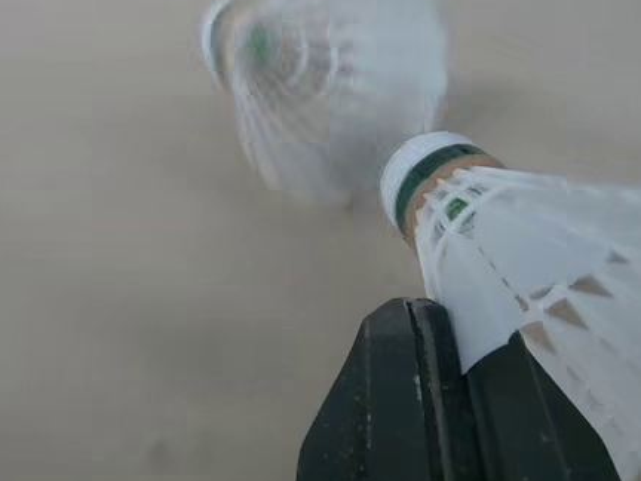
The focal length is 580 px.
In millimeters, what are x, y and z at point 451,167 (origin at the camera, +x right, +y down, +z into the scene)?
(25, -14, 108)

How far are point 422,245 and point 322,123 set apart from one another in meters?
0.089

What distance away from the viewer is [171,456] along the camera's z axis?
13.1cm

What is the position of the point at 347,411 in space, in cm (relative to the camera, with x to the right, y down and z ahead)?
(0.3, 1.9, 6.5)

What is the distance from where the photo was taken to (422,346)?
71 mm

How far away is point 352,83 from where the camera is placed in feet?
0.576

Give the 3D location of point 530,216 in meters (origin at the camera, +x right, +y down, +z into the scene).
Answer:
(0.037, -0.004, 0.100)

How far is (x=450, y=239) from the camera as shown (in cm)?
9.5

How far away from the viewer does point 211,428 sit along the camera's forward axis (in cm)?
13.4

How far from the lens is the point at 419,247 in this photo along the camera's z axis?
104mm

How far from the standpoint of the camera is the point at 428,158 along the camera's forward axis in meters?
0.113

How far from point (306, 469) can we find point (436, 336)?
23mm

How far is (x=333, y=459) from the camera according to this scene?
6.1 cm

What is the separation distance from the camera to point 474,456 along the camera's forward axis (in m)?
0.059

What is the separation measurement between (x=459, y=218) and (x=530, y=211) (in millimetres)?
15

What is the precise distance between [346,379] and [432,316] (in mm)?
15
